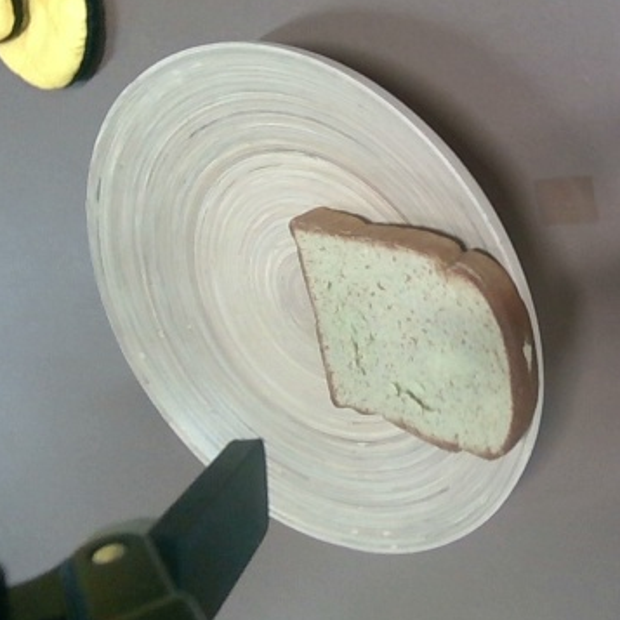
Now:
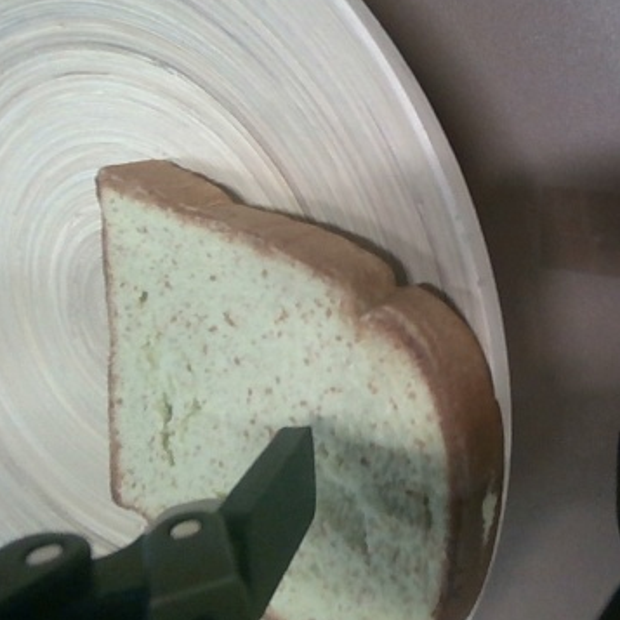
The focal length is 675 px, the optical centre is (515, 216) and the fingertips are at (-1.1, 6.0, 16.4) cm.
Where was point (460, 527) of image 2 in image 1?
[514, 364]
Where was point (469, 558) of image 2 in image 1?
[523, 378]
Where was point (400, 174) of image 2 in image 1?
[450, 194]
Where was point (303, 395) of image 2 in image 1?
[426, 316]
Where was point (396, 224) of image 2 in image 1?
[455, 220]
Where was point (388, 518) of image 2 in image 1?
[480, 367]
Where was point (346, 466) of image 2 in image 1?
[455, 346]
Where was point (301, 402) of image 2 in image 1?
[426, 320]
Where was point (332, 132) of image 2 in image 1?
[411, 178]
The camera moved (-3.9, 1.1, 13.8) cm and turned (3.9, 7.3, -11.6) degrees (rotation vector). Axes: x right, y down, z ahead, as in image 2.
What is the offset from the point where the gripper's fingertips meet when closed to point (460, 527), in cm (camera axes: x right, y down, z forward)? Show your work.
Match in image 1: (514, 364)
Lens distortion: small
Without the rotation = (514, 364) rotated by (-3.9, -7.3, 11.6) degrees = (392, 402)
Disparity in y = 402 - 527 = -125 px
Pixels from centre = 402 - 216 = 186 px
Depth = (focal length * move down - pixels from centre * move ahead) / disparity = (675 * 1.1 - 186 * 13.8) / (-125) = (742.5 - 2566.8) / (-125) = -1824.3 / (-125) = 14.6 cm
Right of the camera = (x - centre x) * depth / focal length = (460 - 515) * 14.6 / 675 = -1.2 cm
Down from the camera = (y - centre y) * depth / focal length = (527 - 216) * 14.6 / 675 = 6.7 cm
From the fingertips = (right, down, depth) - fingertips = (-1.2, 6.7, 14.6) - (-1.1, 6.0, 16.4) = (-0.1, 0.7, -1.8) cm
Between the fingers? yes
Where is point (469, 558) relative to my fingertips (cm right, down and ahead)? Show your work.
Match in image 1: (523, 378)
Lens distortion: small
Without the rotation = (523, 378) rotated by (-3.9, -7.3, 11.6) degrees = (398, 418)
Disparity in y = 418 - 558 = -140 px
Pixels from centre = 418 - 216 = 202 px
Depth = (focal length * move down - pixels from centre * move ahead) / disparity = (675 * 1.1 - 202 * 13.8) / (-140) = (742.5 - 2787.6) / (-140) = -2045.1 / (-140) = 14.6 cm
Right of the camera = (x - centre x) * depth / focal length = (469 - 515) * 14.6 / 675 = -1.0 cm
Down from the camera = (y - centre y) * depth / focal length = (558 - 216) * 14.6 / 675 = 7.4 cm
From the fingertips = (right, down, depth) - fingertips = (-1.0, 7.4, 14.6) - (-1.1, 6.0, 16.4) = (0.1, 1.4, -1.8) cm
Between the fingers? maybe
